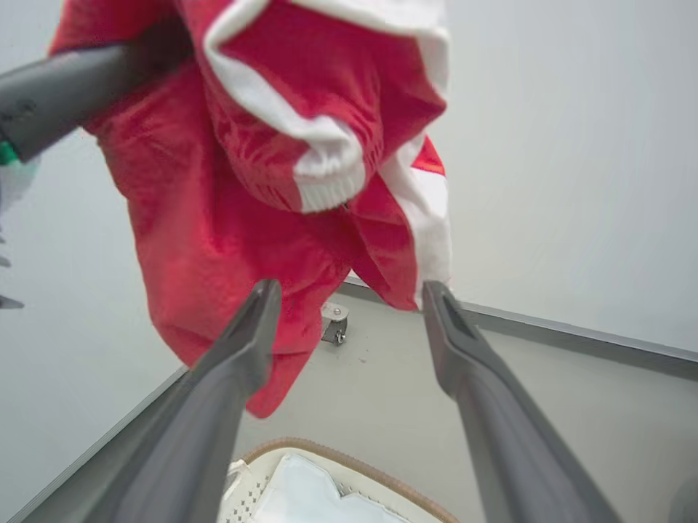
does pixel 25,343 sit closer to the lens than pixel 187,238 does no
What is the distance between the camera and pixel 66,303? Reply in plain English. Depth: 48.1 cm.
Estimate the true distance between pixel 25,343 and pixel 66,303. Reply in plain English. That's roughly 6.8 cm.
